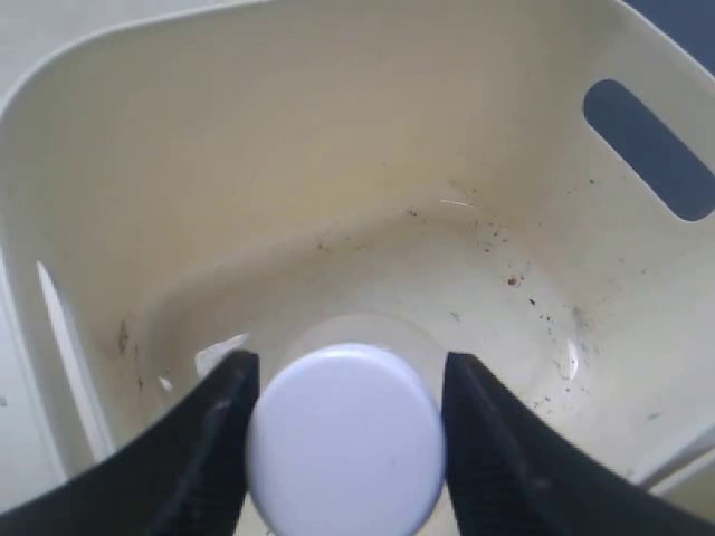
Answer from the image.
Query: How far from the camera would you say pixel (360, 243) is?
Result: 309 mm.
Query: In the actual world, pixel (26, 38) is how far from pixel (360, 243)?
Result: 258 mm.
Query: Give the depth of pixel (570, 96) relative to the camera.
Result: 264 mm.
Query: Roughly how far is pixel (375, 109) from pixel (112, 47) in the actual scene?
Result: 120 mm.
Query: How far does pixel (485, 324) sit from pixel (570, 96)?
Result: 121 mm.
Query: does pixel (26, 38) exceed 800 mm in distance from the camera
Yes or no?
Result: No.
